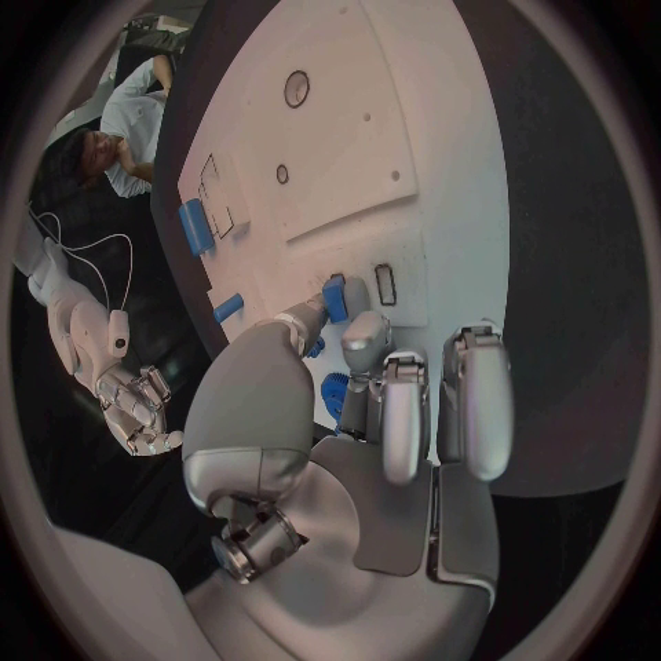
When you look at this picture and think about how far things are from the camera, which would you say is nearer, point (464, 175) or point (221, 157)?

Point (464, 175)

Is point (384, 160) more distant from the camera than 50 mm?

Yes

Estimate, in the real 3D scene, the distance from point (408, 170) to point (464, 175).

32 mm

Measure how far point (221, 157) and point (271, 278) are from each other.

117 mm

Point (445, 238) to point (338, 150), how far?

78 mm

